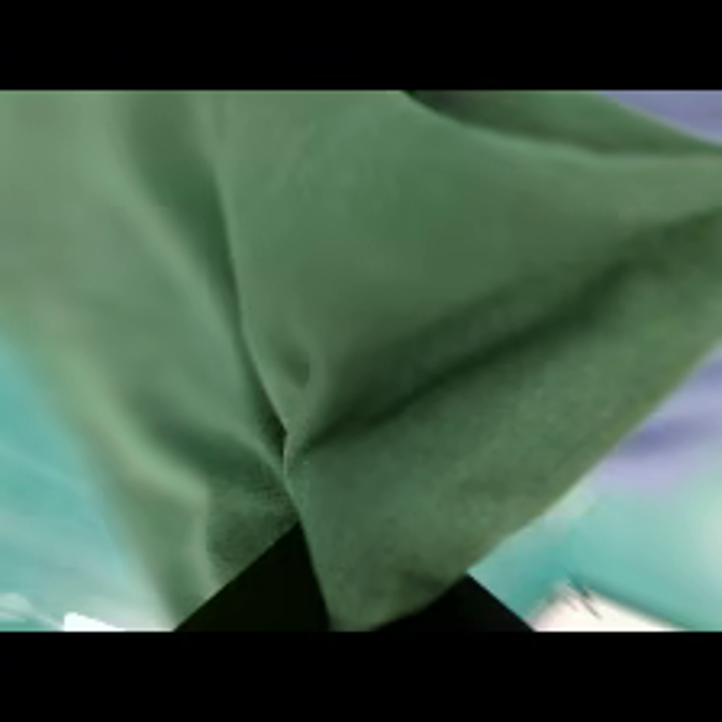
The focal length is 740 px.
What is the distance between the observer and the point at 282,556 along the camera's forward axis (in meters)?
0.158

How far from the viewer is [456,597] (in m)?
0.137

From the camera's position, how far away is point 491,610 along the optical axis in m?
0.132

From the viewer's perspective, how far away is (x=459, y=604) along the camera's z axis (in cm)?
13.5

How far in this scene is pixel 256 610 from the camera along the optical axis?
0.133 meters

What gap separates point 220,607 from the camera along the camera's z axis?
135 mm

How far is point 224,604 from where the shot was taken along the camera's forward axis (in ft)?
0.446
